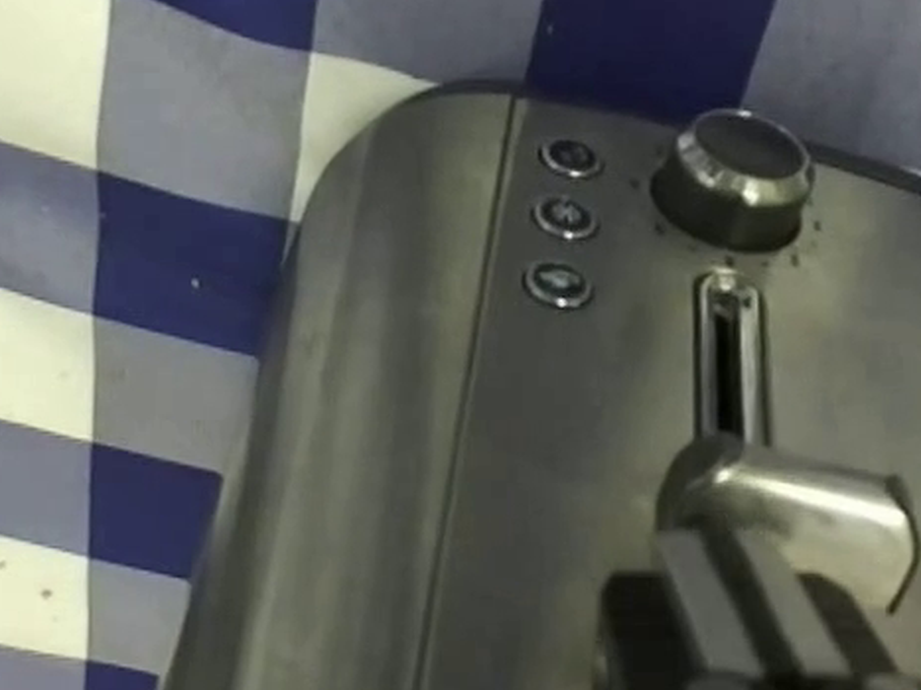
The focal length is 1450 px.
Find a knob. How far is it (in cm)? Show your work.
Position in the image: (736, 168)
Edges: (674, 150), (801, 214)
Size in the image = √((801 - 674)² + (214 - 150)²) = 142 px
Actual size ≈ 2.4 cm
Distance from the camera = focal length · actual size / size in the image = 1450 · 2.4 / 142 = 24.5 cm
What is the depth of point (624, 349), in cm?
22.6
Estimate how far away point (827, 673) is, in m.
0.135
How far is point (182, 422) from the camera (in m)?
0.359
